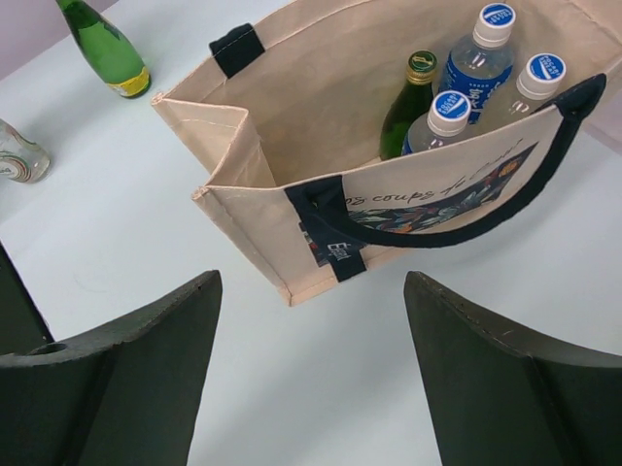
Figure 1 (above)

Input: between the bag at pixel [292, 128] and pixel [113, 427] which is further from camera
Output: The bag at pixel [292, 128]
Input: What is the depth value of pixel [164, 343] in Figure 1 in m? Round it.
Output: 0.10 metres
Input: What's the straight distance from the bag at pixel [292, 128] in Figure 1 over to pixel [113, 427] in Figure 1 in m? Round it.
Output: 0.36 metres
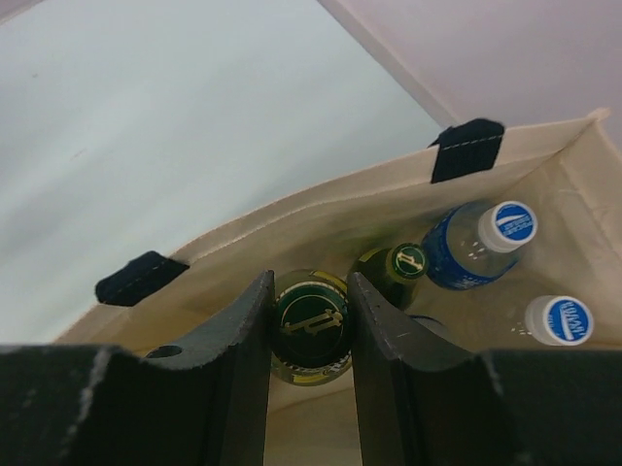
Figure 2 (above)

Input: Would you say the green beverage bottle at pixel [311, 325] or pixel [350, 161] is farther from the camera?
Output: Pixel [350, 161]
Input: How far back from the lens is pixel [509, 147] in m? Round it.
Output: 0.21 metres
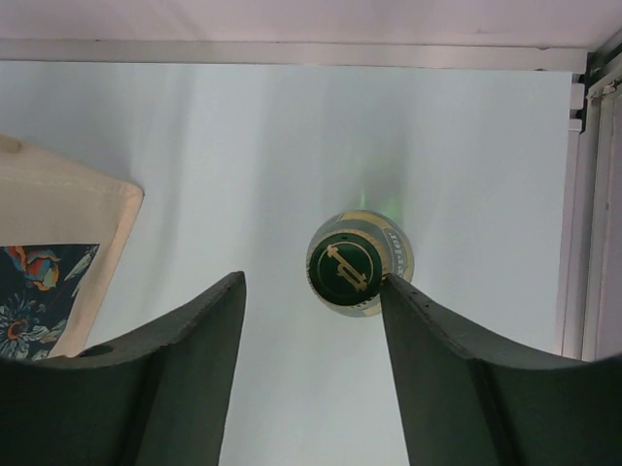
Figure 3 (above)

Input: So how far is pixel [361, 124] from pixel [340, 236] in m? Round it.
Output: 0.21 metres
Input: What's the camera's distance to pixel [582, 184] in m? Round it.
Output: 0.30 metres
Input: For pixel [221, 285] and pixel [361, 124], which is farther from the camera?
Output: Pixel [361, 124]
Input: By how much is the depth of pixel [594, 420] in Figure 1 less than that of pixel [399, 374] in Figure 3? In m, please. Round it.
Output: 0.06 metres
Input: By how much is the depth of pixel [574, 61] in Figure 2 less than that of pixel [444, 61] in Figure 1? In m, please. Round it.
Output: 0.08 metres
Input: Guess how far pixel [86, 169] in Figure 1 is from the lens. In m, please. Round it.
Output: 0.57 metres
